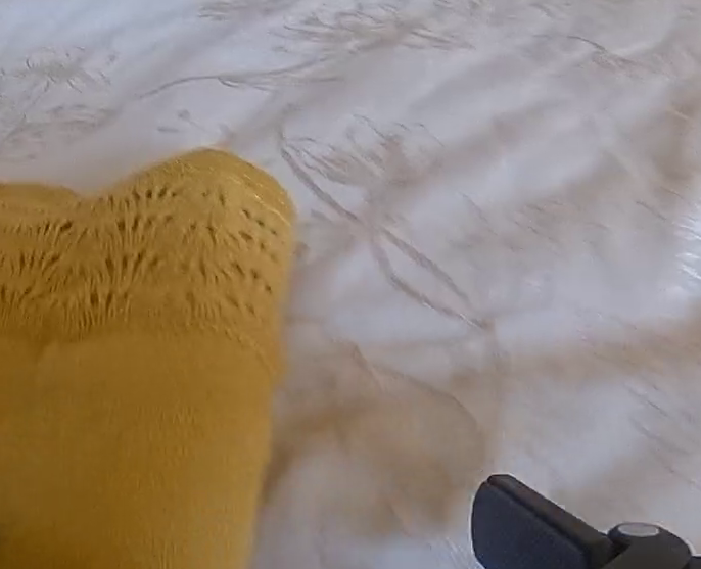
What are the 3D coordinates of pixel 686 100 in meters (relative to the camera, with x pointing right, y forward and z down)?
(0.149, 0.304, -0.080)

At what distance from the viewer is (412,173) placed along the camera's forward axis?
0.26m

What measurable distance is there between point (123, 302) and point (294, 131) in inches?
5.01

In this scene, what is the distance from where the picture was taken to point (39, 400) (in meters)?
0.16

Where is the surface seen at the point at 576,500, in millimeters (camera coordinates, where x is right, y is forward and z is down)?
(52, 162, 47)

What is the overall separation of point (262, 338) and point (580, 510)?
3.35 inches

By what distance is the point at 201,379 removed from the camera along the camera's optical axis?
16.5 centimetres

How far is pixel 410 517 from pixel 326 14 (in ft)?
0.95

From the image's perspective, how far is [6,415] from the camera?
0.518 ft

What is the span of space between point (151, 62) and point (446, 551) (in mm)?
282

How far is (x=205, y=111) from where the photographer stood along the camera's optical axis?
305mm

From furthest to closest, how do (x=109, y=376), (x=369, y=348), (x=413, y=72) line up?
(x=413, y=72) → (x=369, y=348) → (x=109, y=376)

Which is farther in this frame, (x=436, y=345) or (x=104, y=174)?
(x=104, y=174)

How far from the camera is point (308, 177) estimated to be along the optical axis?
10.25 inches

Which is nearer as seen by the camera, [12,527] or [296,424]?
[12,527]

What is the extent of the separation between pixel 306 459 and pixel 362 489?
15mm

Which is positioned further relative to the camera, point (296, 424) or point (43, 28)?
point (43, 28)

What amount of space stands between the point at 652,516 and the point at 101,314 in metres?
0.14

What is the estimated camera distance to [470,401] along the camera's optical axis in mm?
185

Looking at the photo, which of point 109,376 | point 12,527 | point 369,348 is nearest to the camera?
point 12,527

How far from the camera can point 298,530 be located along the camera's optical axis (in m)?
0.16

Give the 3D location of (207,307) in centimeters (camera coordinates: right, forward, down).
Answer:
(-3.4, 18.0, 0.6)

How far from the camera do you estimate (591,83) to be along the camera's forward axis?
0.32 meters
